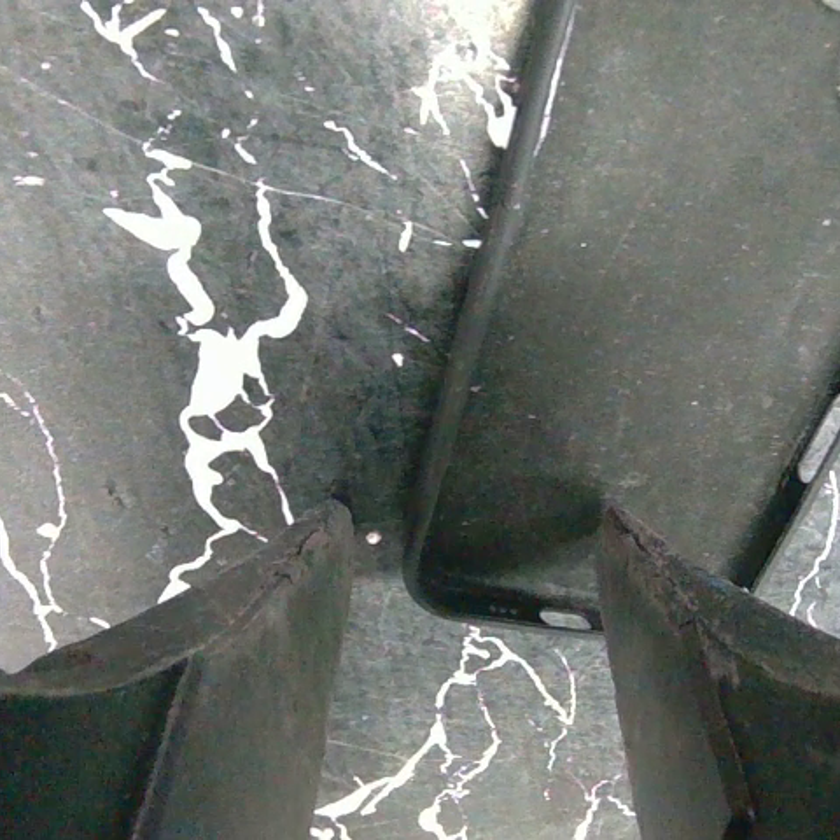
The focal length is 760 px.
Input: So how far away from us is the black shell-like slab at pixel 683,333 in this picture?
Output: 139 millimeters
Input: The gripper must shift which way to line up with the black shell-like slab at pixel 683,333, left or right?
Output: right
